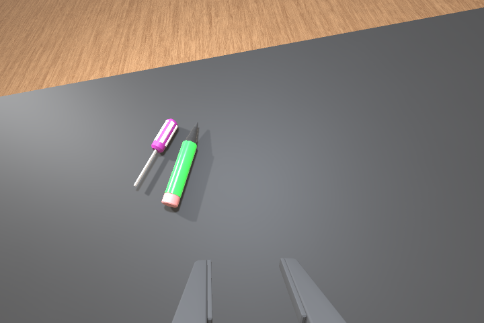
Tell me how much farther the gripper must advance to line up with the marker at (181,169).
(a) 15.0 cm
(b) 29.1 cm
a
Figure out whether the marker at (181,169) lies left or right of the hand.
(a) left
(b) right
a
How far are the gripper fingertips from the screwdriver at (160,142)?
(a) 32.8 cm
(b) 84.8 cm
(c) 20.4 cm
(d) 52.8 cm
c
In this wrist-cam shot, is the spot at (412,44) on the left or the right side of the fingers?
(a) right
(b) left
a
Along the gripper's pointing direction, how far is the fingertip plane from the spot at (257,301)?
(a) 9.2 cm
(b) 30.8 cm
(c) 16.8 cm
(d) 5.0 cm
d
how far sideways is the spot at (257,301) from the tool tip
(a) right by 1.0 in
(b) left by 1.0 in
a
